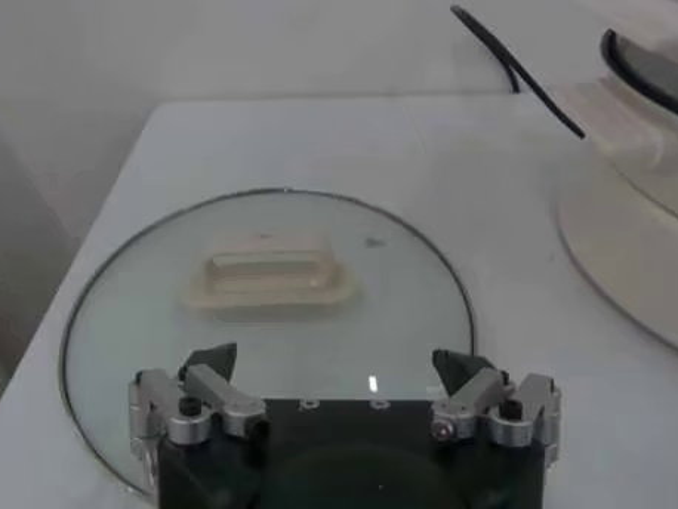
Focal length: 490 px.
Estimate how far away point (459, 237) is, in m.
0.415
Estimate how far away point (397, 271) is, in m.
0.379
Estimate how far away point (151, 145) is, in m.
0.527
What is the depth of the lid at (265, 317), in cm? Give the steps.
Physical span: about 28.8 cm
Edge pixels: (61, 381), (445, 261)
Span in pixels = sqrt((445 - 61)^2 + (381 - 261)^2) = 402 px
Distance = focal length * physical span / span in pixels = 490 * 28.8 / 402 = 35.1 cm
